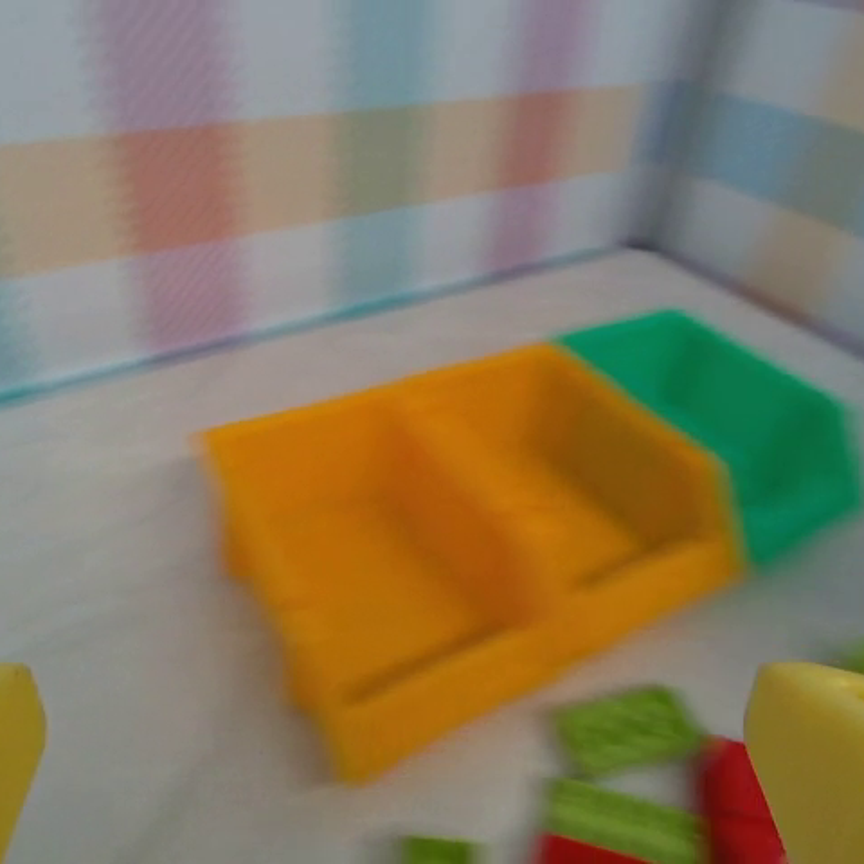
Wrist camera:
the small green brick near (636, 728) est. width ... 32 mm
